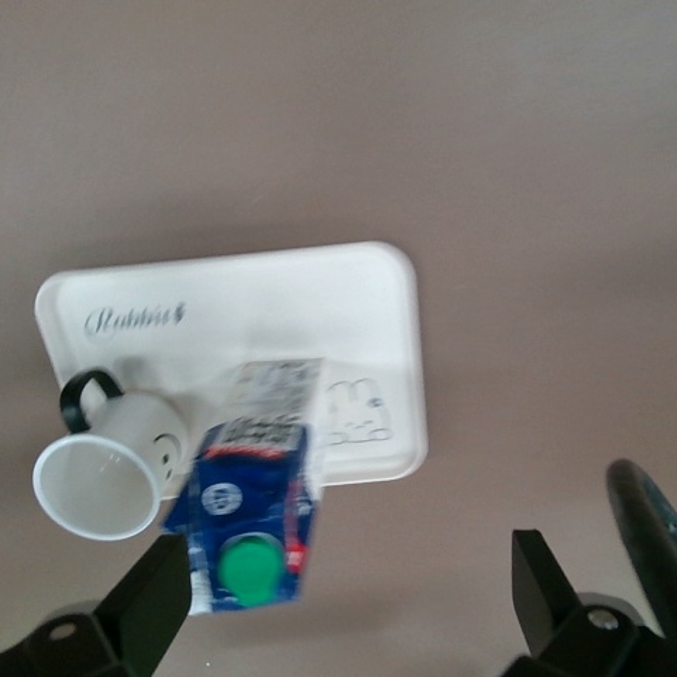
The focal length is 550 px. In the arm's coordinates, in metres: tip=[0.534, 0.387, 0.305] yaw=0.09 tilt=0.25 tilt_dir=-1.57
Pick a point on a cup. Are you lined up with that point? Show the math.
Cup: at (99, 478)
Spot straight below the gripper: (377, 282)
Gap right in the picture ≈ -0.244 m
Gap up in the picture ≈ -0.163 m
Picture right, in the arm's axes = (cos(yaw), sin(yaw)) = (cos(0.09), sin(0.09)) = (0.996, 0.090)
Picture up, in the arm's axes = (-sin(yaw), cos(yaw)) = (-0.090, 0.996)
Move = gap right × picture right + gap up × picture up = -0.244 × (0.996, 0.090) + (-0.163) × (-0.090, 0.996) = (-0.228, -0.184) m
Target = tip + move = (0.534, 0.387) + (-0.228, -0.184) = (0.306, 0.203) m
Length of the move = √((-0.228)² + (-0.184)²) = 0.293 m
Lined up (within 0.02 m)? 0.293 ≥ 0.02, so no
